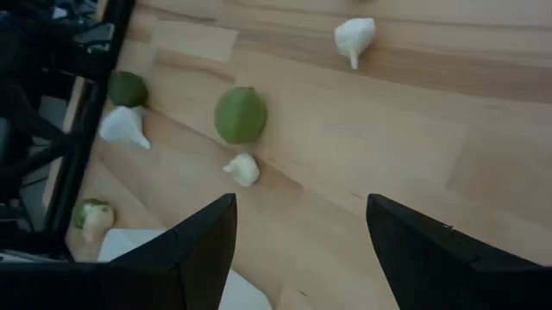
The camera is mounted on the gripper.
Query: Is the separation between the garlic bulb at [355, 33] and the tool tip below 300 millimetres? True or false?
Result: true
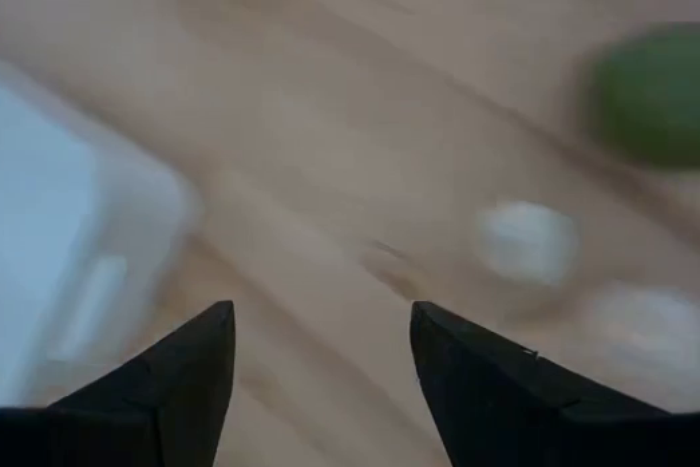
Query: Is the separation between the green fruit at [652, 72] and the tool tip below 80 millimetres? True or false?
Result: false
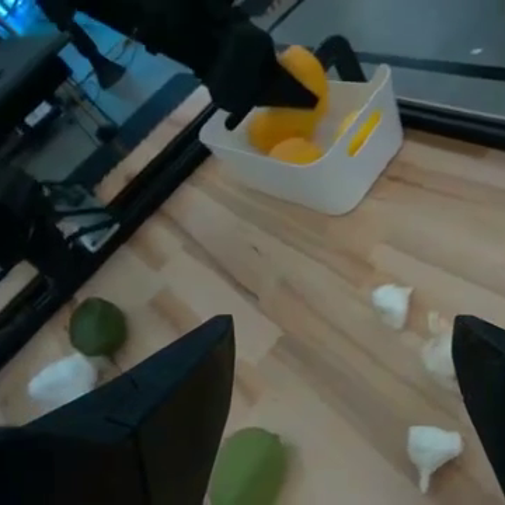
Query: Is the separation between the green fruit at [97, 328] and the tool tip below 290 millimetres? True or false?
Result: false
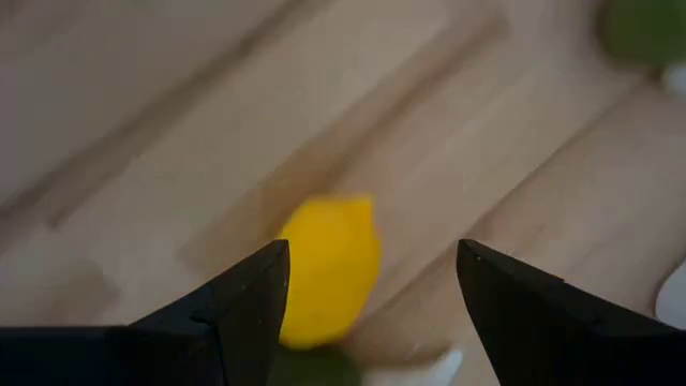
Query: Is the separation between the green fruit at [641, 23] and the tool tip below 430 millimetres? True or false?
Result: true
